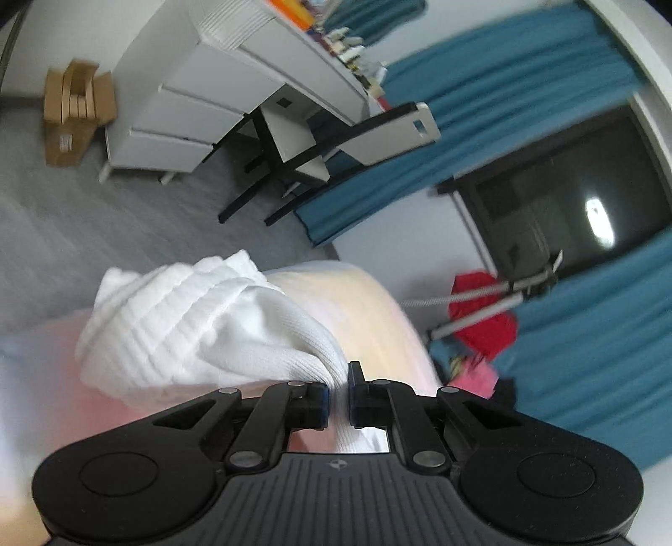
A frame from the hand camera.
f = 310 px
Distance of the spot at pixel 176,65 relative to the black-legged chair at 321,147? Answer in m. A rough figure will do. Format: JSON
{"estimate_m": 0.64}
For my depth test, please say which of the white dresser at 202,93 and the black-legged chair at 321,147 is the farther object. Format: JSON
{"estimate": "black-legged chair"}
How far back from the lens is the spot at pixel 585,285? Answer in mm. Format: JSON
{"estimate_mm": 1329}
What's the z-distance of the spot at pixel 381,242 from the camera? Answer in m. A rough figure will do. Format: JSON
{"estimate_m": 1.92}
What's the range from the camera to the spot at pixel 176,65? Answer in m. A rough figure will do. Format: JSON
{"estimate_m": 0.58}
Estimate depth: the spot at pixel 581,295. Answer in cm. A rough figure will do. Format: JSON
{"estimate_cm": 136}
